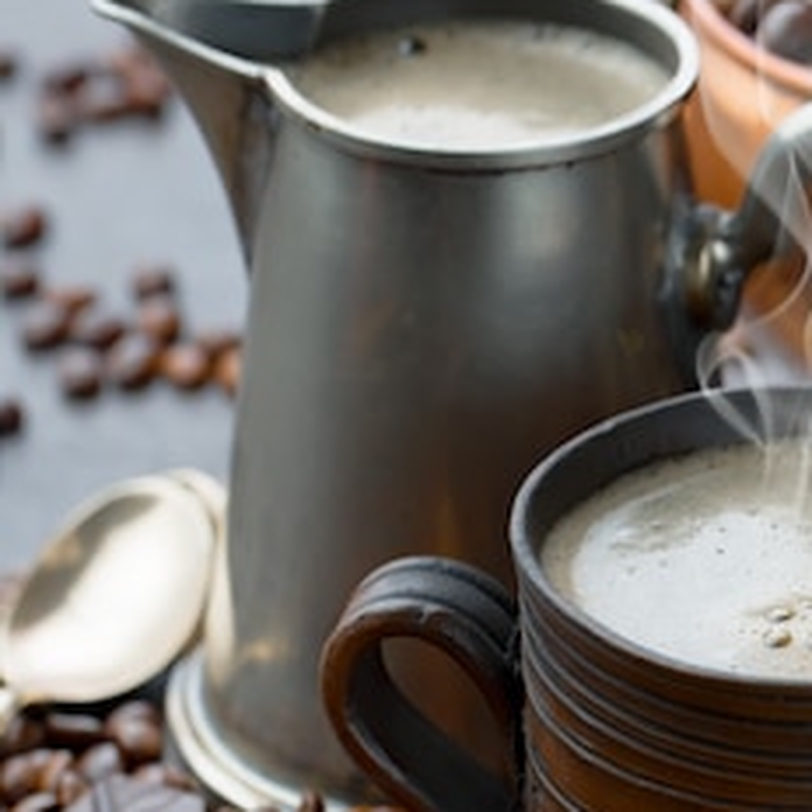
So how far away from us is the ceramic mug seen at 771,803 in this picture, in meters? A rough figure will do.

I'd say 0.60 m.

